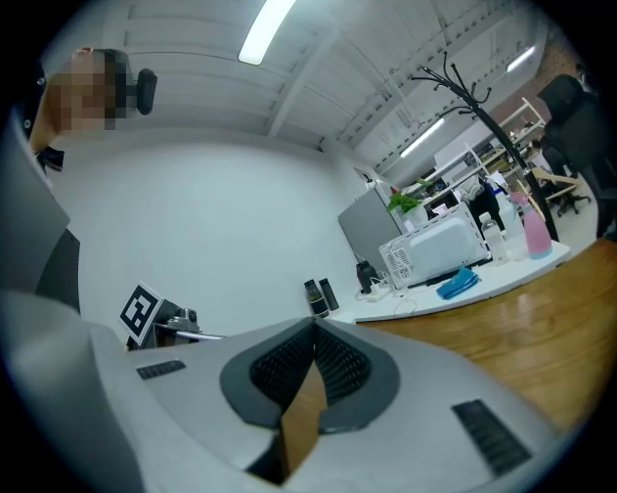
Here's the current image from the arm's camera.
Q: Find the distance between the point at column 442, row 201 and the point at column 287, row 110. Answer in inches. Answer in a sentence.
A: The real-world distance between the point at column 442, row 201 and the point at column 287, row 110 is approximately 125.1 in.
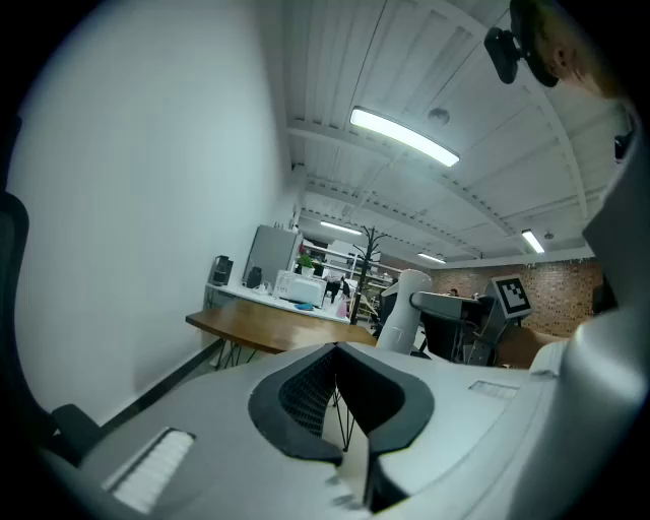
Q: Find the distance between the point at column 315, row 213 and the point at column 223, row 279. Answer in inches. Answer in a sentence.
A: The real-world distance between the point at column 315, row 213 and the point at column 223, row 279 is approximately 128.9 in.
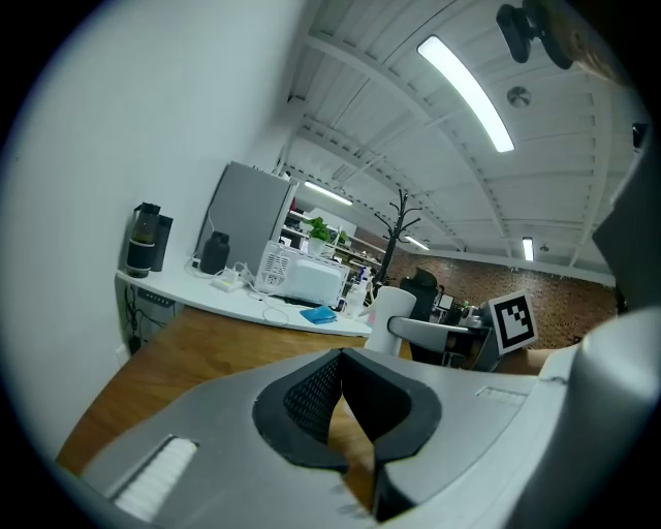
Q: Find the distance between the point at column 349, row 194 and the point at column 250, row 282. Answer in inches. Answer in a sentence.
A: The real-world distance between the point at column 349, row 194 and the point at column 250, row 282 is approximately 144.2 in.
